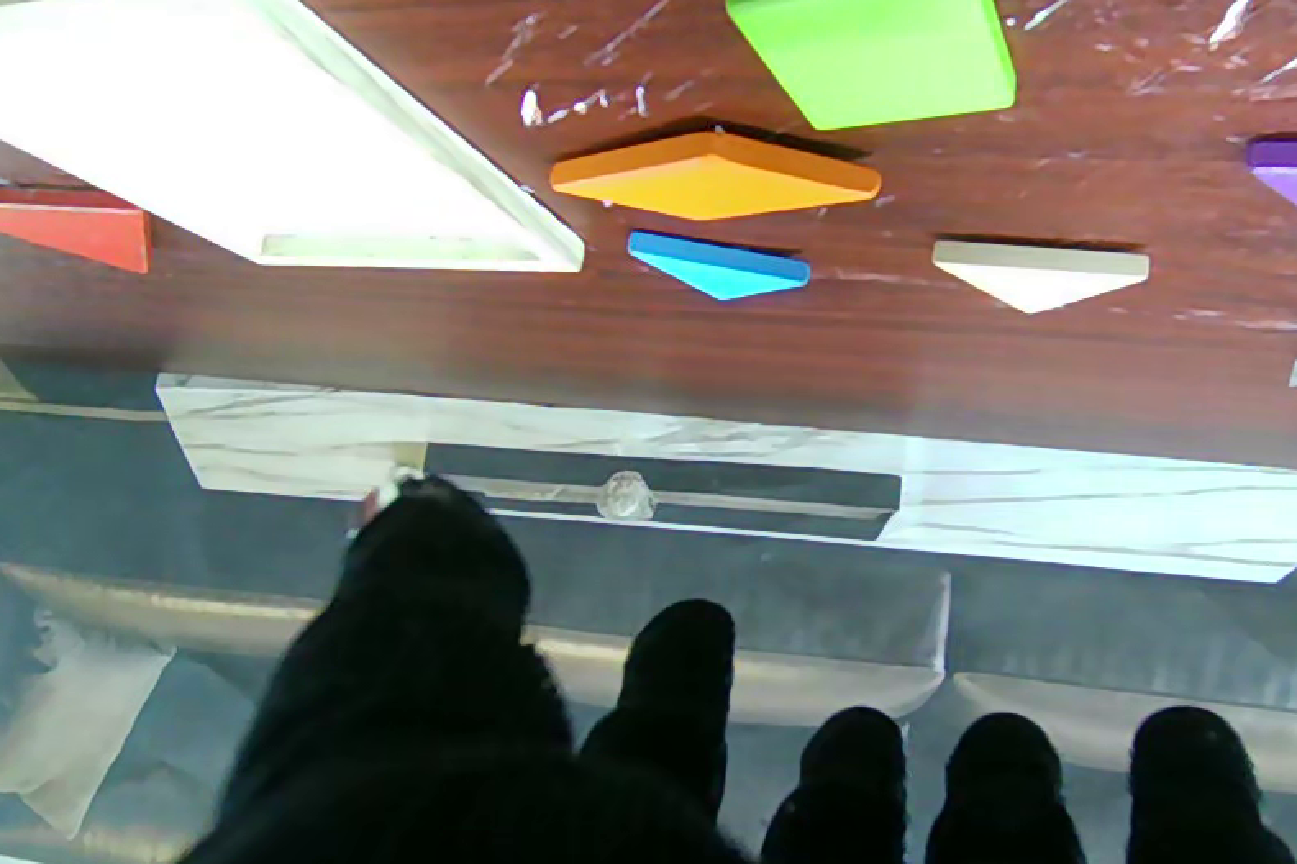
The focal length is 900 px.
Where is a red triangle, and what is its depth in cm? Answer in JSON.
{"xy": [76, 222], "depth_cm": 35.7}
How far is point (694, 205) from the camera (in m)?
0.270
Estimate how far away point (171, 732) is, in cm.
74.9
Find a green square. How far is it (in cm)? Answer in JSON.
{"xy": [869, 25], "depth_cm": 17.7}
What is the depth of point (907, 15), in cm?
17.2
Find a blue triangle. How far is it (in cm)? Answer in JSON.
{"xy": [725, 271], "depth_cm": 32.0}
